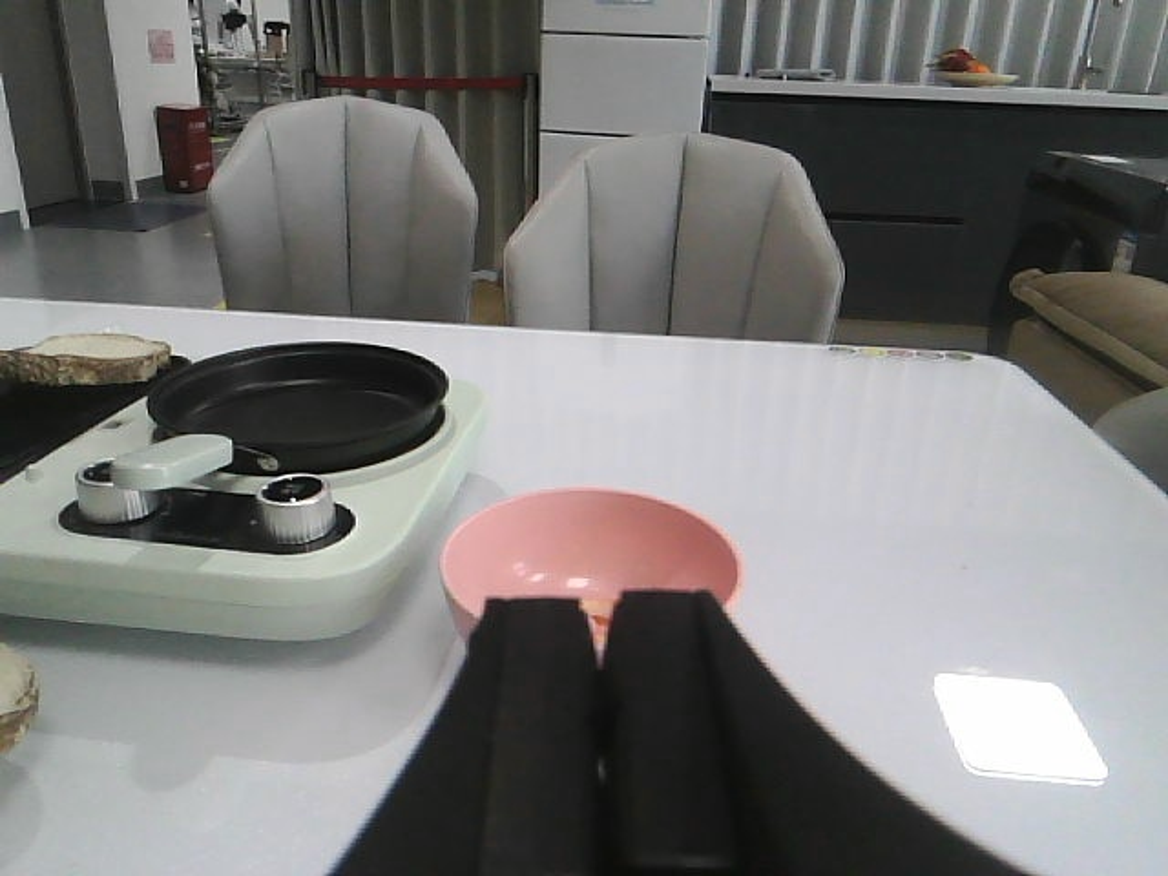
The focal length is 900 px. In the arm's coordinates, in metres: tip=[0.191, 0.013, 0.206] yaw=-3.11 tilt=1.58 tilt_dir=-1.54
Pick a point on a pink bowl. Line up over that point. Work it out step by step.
Pink bowl: pixel (586, 546)
Spot straight below the gripper: (602, 663)
Gap right in the picture ≈ -0.003 m
Gap up in the picture ≈ 0.292 m
Picture right, in the arm's axes = (cos(yaw), sin(yaw)) = (cos(-3.11), sin(-3.11)) = (-1.000, -0.032)
Picture up, in the arm's axes = (-sin(yaw), cos(yaw)) = (0.032, -1.000)
Move = gap right × picture right + gap up × picture up = -0.003 × (-1.000, -0.032) + 0.292 × (0.032, -1.000) = (0.012, -0.292) m
Target = tip + move = (0.191, 0.013) + (0.012, -0.292) = (0.203, -0.279) m
Length of the move = √(0.012² + (-0.292)²) = 0.292 m
Lined up already (within 0.02 m)? 0.292 ≥ 0.02, so no
